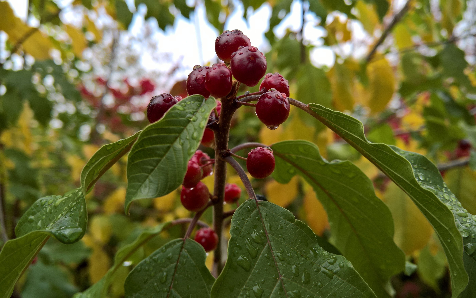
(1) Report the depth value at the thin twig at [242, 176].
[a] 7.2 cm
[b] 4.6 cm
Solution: a
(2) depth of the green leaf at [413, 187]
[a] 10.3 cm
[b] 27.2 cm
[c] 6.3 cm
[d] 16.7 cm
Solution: c
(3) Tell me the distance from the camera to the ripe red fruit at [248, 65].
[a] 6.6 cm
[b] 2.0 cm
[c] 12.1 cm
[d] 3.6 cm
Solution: a
